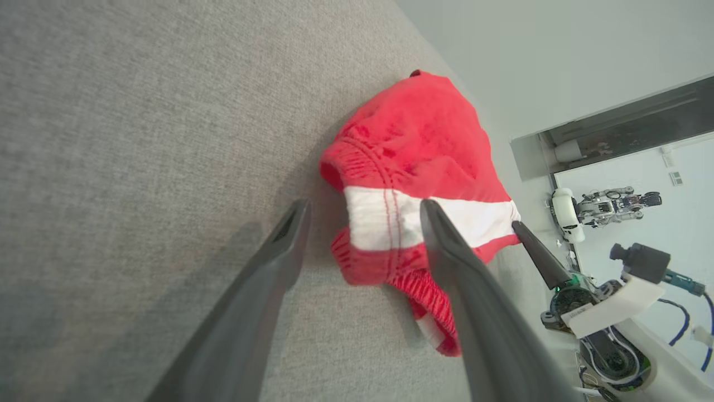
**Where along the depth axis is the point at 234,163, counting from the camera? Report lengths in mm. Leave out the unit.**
119

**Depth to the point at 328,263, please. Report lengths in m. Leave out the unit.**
0.146

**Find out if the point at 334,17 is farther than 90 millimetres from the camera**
Yes.

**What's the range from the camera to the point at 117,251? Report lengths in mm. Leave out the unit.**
86

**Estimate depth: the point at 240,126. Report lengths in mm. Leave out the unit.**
125

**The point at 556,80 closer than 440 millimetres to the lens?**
No.

